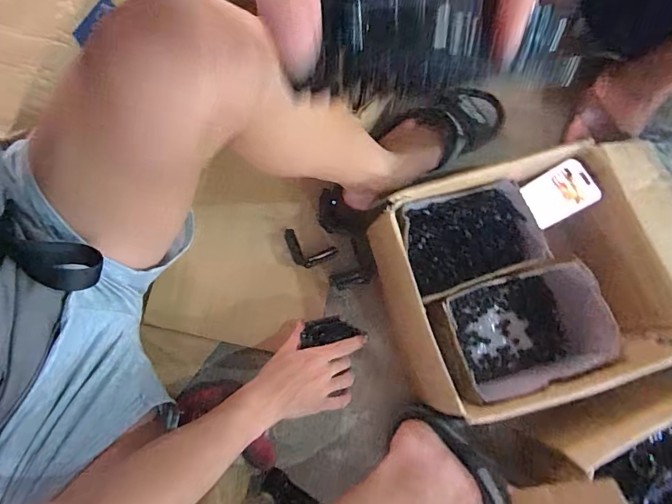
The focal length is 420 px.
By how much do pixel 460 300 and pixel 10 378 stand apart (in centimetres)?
57.9

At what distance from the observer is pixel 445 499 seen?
520mm

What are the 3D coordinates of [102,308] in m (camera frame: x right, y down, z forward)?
(-0.263, 0.064, 0.456)

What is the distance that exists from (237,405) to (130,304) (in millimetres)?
179

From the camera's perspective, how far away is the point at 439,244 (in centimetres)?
62.6

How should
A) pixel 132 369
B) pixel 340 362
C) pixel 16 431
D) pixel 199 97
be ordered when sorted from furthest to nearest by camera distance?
1. pixel 340 362
2. pixel 132 369
3. pixel 16 431
4. pixel 199 97

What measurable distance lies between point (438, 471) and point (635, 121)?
58.0 cm

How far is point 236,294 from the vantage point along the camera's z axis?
62.9 cm

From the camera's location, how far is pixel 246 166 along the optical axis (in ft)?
2.130

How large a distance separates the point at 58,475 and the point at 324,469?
345 millimetres

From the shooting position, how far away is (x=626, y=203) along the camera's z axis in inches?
23.44

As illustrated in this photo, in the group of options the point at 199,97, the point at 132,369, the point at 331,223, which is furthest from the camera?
the point at 331,223

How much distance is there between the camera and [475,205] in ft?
2.052

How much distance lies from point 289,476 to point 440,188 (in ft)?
1.502

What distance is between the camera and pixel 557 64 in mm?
226

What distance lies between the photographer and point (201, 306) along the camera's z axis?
619mm

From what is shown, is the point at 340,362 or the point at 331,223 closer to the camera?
the point at 340,362

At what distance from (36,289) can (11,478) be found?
0.610 feet

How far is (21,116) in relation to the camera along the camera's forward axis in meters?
0.484

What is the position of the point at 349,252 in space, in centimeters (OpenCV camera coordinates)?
(2.0, 0.1, 66.3)

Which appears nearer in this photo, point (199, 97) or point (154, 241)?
point (199, 97)

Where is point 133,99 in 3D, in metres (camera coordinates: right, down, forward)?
(-0.154, -0.116, 0.310)

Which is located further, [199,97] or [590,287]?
[590,287]
